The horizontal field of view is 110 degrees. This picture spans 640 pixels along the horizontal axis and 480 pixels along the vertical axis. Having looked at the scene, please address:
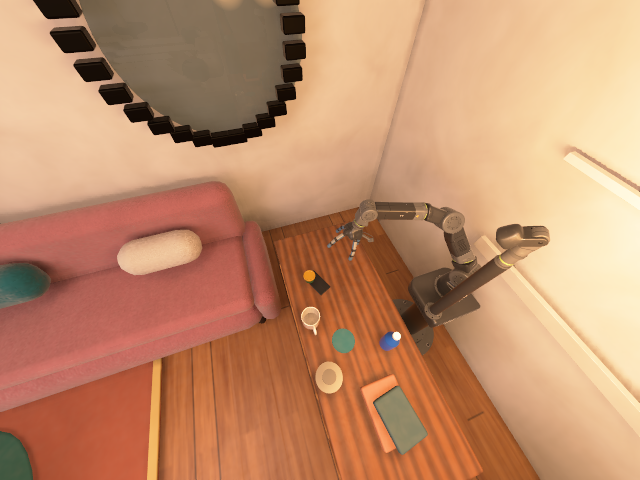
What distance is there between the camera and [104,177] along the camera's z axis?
1516 mm

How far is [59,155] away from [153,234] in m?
0.643

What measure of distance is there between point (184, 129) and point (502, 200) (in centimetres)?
181.9

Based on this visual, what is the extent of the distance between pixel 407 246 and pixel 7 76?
2672 mm

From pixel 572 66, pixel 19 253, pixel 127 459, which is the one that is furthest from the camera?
pixel 127 459

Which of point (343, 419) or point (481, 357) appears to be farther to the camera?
point (481, 357)

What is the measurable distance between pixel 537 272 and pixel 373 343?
0.903 m

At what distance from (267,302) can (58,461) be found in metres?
1.617

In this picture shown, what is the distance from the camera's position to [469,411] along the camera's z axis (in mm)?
1641

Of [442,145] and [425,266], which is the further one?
[425,266]

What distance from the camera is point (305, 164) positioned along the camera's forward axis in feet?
6.496

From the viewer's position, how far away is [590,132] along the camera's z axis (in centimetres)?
84.1

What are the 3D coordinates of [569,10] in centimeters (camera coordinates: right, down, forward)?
(89.2, -82.0, 81.1)

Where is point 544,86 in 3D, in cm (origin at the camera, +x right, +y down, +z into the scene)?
(92.0, -62.9, 93.0)

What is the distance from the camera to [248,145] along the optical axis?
167.2 centimetres

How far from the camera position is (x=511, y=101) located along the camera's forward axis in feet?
3.459

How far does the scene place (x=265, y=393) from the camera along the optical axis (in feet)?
5.506

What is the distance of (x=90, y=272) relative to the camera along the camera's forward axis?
1646mm

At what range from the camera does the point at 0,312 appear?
4.866ft

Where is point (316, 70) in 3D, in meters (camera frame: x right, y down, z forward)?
(-0.022, -1.069, 1.432)

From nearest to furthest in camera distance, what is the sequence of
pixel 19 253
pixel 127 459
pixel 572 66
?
pixel 572 66, pixel 19 253, pixel 127 459

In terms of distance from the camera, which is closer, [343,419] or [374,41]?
[343,419]

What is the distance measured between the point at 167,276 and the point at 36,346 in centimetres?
76.9
